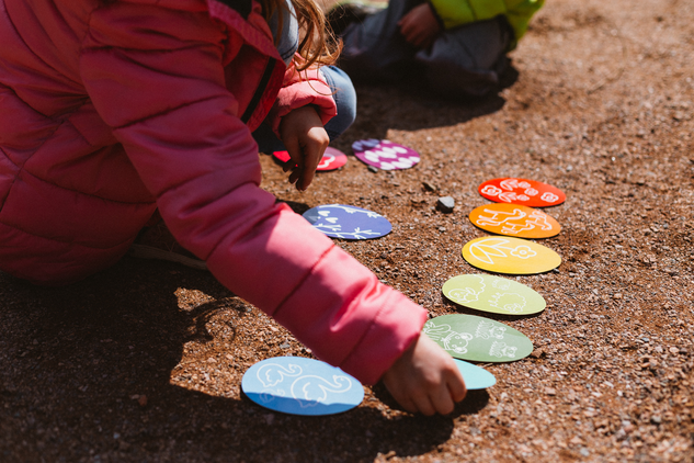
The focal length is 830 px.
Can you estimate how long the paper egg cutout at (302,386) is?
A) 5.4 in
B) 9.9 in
A
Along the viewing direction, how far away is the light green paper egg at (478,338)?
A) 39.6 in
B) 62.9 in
A
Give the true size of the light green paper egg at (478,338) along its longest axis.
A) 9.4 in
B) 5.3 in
B
